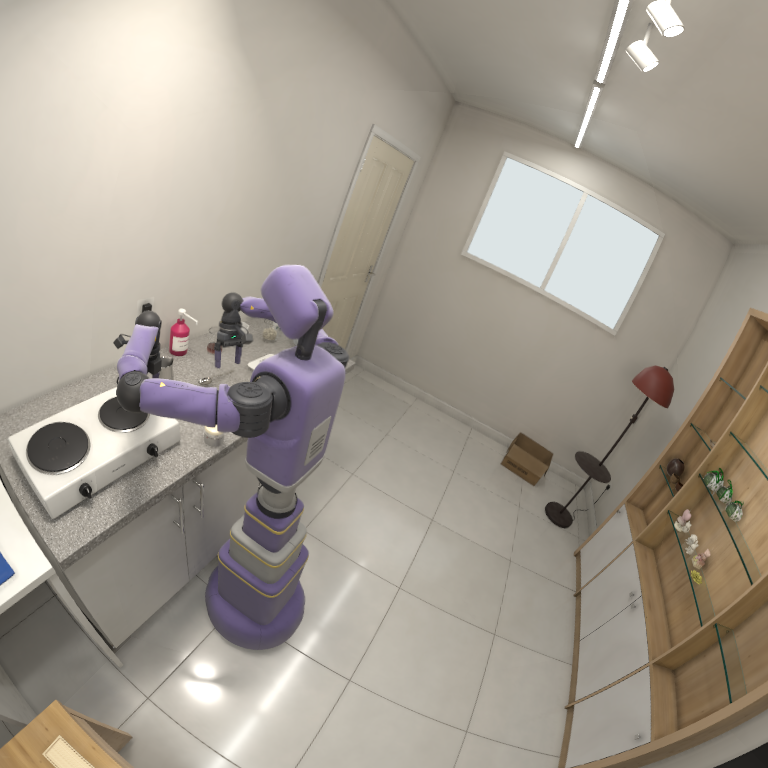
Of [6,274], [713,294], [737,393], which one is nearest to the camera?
[6,274]

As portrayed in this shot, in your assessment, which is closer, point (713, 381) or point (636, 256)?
point (713, 381)

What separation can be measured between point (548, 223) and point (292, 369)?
2.717 meters

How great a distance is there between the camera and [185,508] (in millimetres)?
1026

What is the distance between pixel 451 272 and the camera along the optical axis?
309.1 cm

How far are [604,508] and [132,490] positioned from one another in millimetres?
3216

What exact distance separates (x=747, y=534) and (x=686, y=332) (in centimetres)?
200.9

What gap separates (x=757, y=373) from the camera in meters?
1.378

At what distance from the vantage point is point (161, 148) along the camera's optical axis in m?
0.859

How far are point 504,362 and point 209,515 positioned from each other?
2.686 metres

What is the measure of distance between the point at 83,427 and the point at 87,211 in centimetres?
61.3

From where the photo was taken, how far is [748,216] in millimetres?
1399

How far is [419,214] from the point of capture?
301.6 centimetres

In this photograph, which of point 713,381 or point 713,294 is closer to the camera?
point 713,381

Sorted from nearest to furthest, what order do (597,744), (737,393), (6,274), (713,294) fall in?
(6,274) → (597,744) → (737,393) → (713,294)

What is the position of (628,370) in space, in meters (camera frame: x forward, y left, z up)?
(2.743, -2.102, 0.116)

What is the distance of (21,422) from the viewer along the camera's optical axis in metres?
0.740

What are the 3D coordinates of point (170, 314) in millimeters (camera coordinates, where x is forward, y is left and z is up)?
(1296, 843, 275)

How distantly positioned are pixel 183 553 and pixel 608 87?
277.7 cm

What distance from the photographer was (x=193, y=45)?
27.21 inches

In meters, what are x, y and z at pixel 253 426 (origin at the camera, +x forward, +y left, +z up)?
(0.684, 0.250, -0.081)

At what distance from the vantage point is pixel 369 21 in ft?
3.908

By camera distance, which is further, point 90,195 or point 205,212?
point 205,212
